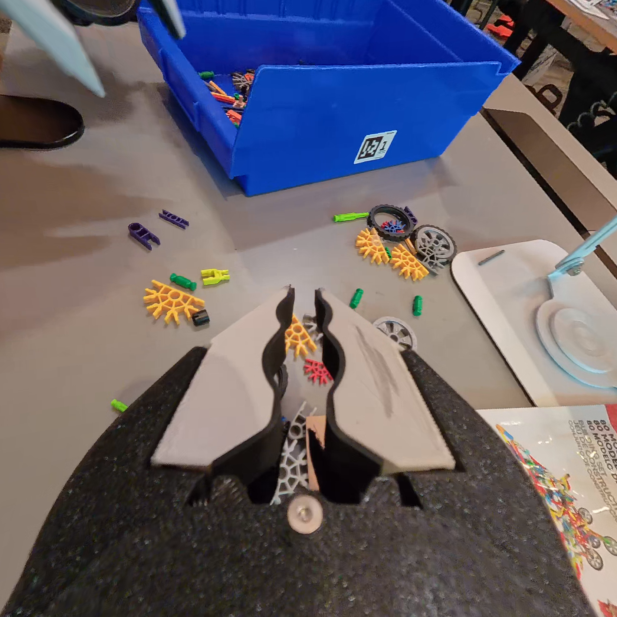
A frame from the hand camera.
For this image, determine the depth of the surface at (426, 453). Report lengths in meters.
That's 0.064 meters.
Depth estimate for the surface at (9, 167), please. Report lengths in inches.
It's about 9.1 inches away.
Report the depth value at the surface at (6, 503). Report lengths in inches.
5.3 inches or so.
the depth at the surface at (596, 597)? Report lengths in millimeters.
Depth: 162 millimeters.
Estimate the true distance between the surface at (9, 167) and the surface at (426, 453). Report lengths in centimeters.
I'd say 33.2 centimeters.
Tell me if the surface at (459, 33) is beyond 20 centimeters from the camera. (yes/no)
Yes
